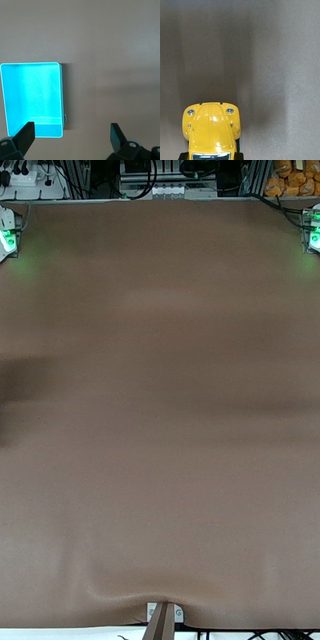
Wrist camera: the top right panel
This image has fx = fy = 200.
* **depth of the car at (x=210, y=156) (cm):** 13.4
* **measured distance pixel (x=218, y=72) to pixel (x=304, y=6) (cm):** 8.4
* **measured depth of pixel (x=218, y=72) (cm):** 16.6
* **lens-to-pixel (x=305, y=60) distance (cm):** 16.2
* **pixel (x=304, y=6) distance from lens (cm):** 15.6
